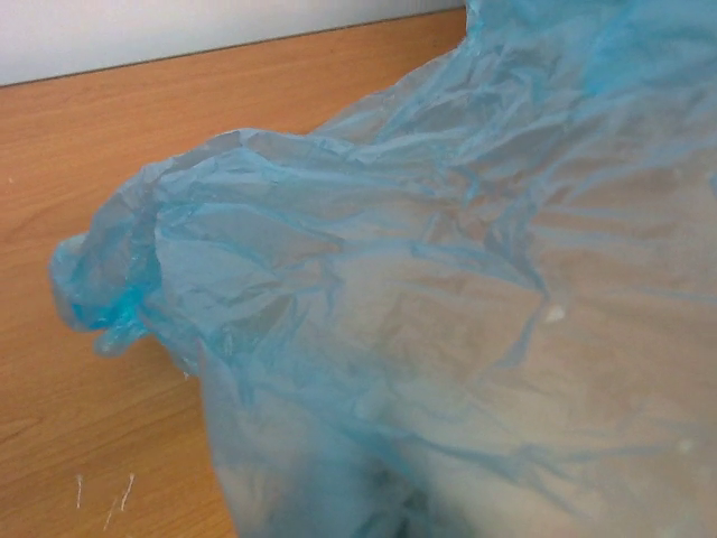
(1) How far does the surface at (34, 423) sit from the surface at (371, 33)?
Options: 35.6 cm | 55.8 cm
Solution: 55.8 cm
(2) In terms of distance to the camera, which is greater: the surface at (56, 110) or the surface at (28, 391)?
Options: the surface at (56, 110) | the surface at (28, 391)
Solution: the surface at (56, 110)
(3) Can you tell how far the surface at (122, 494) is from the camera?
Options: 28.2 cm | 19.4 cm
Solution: 28.2 cm
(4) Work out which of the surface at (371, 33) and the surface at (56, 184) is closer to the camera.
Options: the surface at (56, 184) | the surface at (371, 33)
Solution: the surface at (56, 184)
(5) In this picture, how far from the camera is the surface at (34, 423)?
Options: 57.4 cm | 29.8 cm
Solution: 29.8 cm
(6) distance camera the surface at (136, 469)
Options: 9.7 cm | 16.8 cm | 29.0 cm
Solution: 29.0 cm
